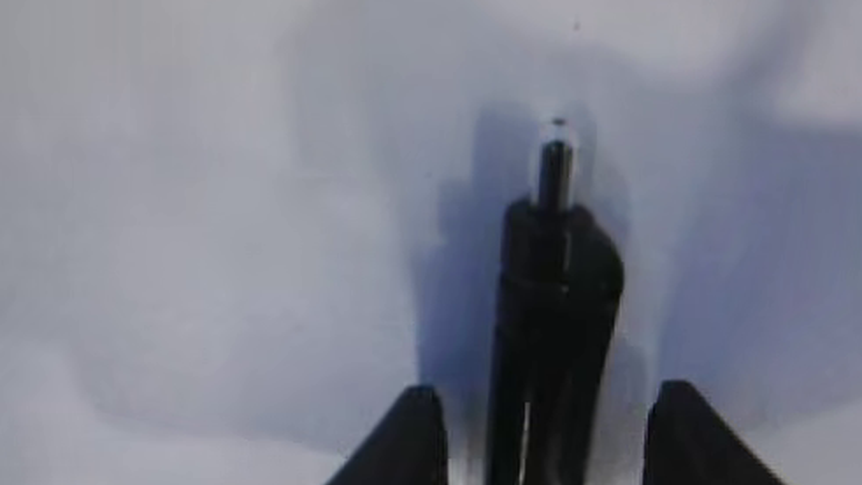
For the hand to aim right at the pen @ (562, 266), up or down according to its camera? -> up
